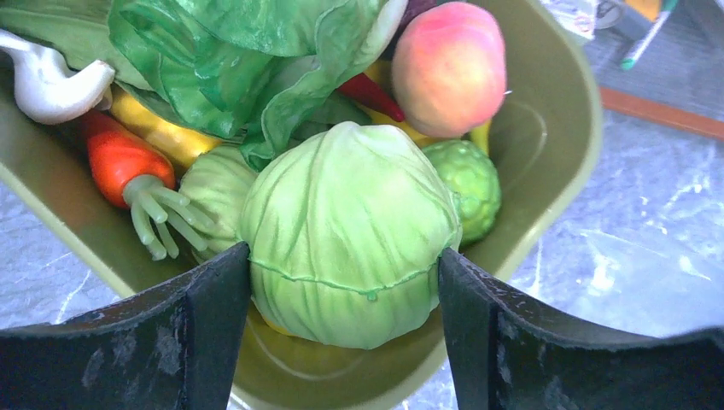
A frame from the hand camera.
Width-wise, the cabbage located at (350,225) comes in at 8.2cm.
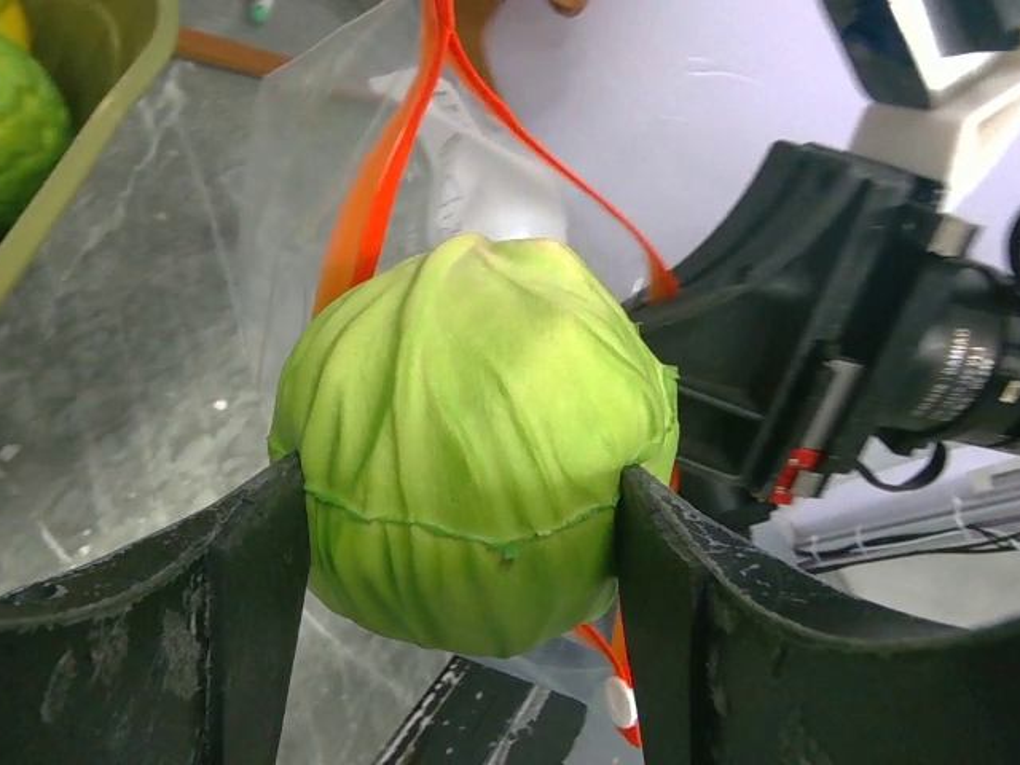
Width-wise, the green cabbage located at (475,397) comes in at 6.9cm.
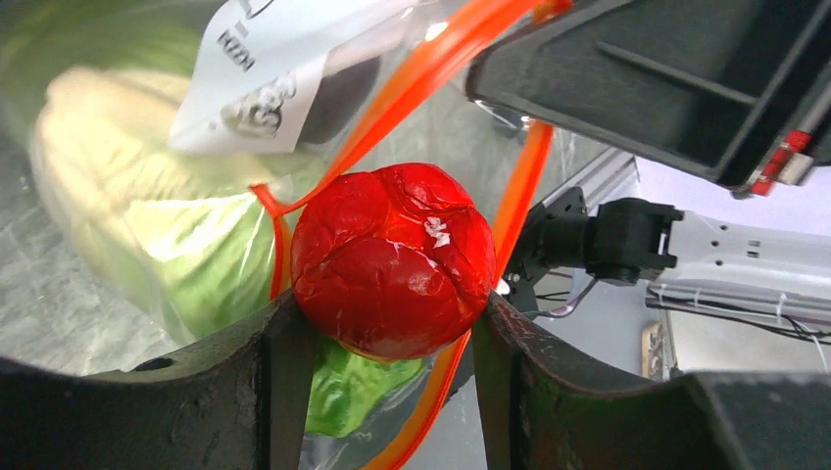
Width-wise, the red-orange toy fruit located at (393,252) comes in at 5.6cm.
